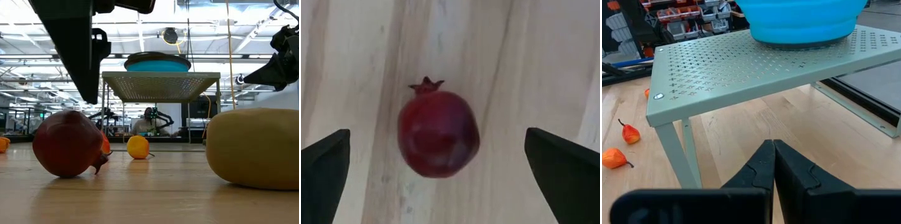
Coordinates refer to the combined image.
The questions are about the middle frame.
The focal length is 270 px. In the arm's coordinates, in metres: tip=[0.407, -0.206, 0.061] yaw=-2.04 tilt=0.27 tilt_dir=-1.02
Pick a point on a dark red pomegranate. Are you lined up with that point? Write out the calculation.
Dark red pomegranate: at (439, 131)
Where the gripper would land: (426, 125)
Error right in the picture: about 0.006 m
Error up in the picture: about -0.003 m
Picture right, in the arm's axes = (cos(yaw), sin(yaw)) = (cos(-2.04), sin(-2.04)) = (-0.452, -0.892)
Picture up, in the arm's axes = (-sin(yaw), cos(yaw)) = (0.892, -0.452)
Move = error right * picture right + error up * picture up = 0.006 * (-0.452, -0.892) + (-0.003) * (0.892, -0.452) = (-0.005, -0.004) m
Target = tip + move = (0.407, -0.206) + (-0.005, -0.004) = (0.402, -0.210) m
Length of the move = sqrt((-0.005)^2 + (-0.004)^2) = 0.006 m
Lined up (within 0.02 m)? 0.006 < 0.02, so yes
